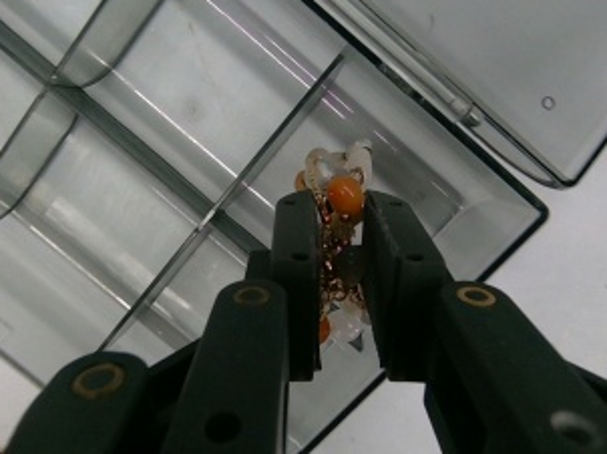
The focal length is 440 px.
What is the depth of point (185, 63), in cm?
14.2
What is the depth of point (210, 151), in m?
0.147
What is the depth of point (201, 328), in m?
0.160
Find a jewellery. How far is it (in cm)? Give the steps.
Pixel: (342, 195)
Opposite edges: (332, 153), (345, 339)
Size in the image = √((345 - 332)² + (339 - 153)²) = 186 px
True size ≈ 4.3 cm
Distance = focal length × true size / size in the image = 440 × 4.3 / 186 = 10.2 cm
